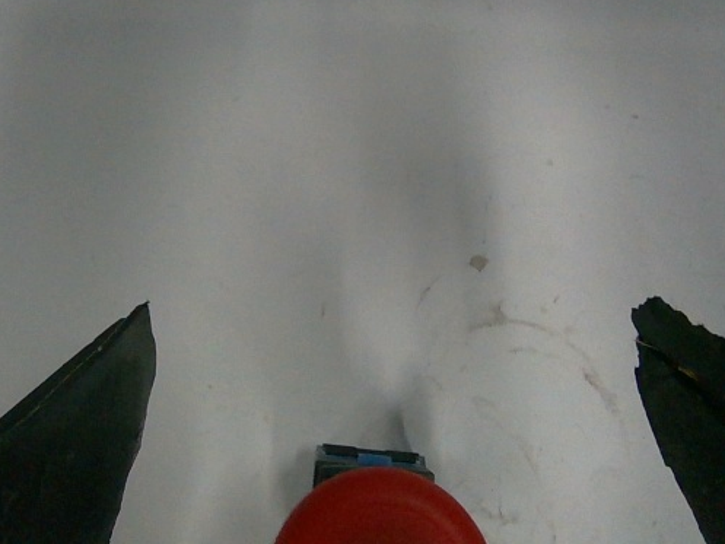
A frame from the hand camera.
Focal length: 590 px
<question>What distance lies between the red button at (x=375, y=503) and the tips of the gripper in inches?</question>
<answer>Roughly 1.0 in.</answer>
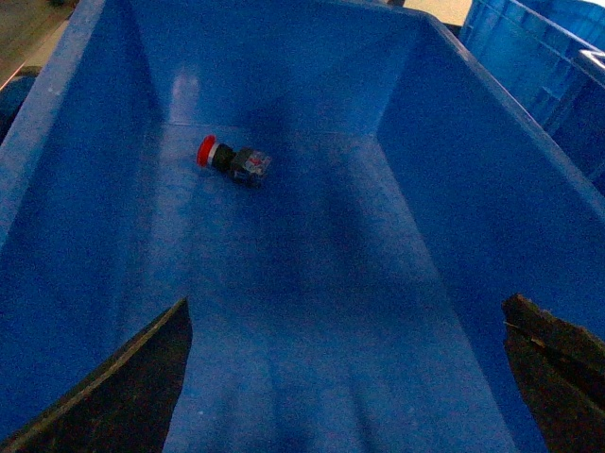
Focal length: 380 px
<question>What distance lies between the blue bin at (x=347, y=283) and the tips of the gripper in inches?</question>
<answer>Roughly 11.1 in.</answer>
